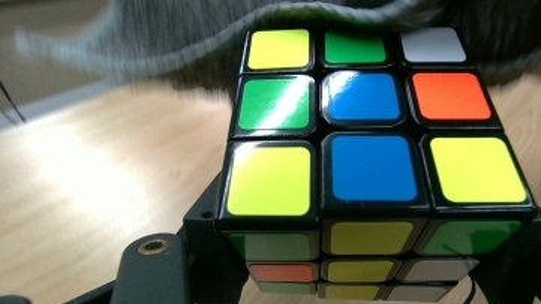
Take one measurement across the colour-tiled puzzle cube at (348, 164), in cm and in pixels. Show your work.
Physical span ≈ 6.3 cm
Edges: (224, 164), (517, 164)
Apparent span = 517 − 224 = 293 px
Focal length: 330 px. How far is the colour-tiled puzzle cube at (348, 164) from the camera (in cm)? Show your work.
Depth = focal length × physical span ÷ apparent span = 330 × 6.3 ÷ 293 = 7.1 cm
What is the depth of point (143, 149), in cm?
32.1
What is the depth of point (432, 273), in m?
0.09
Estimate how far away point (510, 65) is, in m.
0.11
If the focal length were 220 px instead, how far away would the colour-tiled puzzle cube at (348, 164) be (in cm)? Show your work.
Depth = focal length × physical span ÷ apparent span = 220 × 6.3 ÷ 293 = 4.7 cm
